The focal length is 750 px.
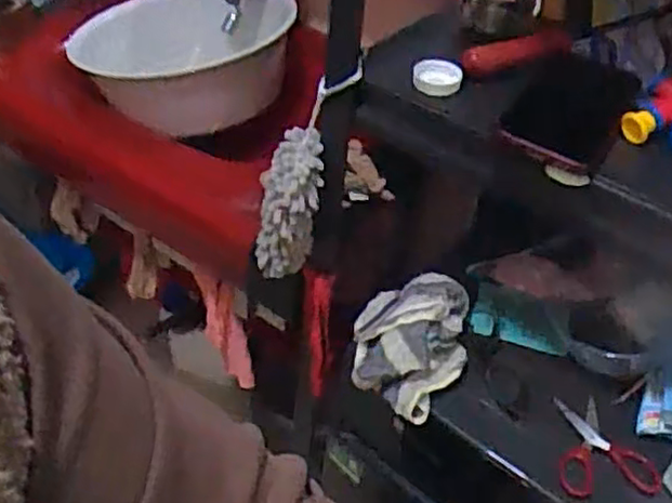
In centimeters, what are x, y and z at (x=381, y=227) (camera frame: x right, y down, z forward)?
(6.4, -3.3, 104.1)

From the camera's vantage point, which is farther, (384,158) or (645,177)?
(384,158)

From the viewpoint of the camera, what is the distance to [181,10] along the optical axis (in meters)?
1.111

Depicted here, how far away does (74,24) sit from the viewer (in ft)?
3.755

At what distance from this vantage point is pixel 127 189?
954 mm

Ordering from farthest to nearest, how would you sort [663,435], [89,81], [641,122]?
[89,81] → [663,435] → [641,122]

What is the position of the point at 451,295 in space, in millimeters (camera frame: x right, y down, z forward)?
(106, 41, 680)

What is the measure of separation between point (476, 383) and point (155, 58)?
71.8 cm

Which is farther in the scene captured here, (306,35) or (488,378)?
(306,35)

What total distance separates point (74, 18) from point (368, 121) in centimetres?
70.3

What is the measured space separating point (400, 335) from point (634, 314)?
0.256 meters

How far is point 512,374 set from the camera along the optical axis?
2.295 ft

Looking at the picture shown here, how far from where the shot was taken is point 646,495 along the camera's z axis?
0.627 m

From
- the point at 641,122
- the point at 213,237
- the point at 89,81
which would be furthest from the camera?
the point at 89,81

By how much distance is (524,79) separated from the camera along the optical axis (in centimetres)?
60.1

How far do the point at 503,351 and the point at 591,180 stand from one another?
24.1 cm

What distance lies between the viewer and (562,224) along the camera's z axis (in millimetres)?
581

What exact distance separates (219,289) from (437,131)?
511 mm

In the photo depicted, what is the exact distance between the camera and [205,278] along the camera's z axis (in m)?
1.008

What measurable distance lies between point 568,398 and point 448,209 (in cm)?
34.7

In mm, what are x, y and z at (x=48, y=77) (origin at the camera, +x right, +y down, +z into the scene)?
(-409, -247, 1065)

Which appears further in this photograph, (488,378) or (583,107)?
(488,378)

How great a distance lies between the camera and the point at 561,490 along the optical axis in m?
0.620
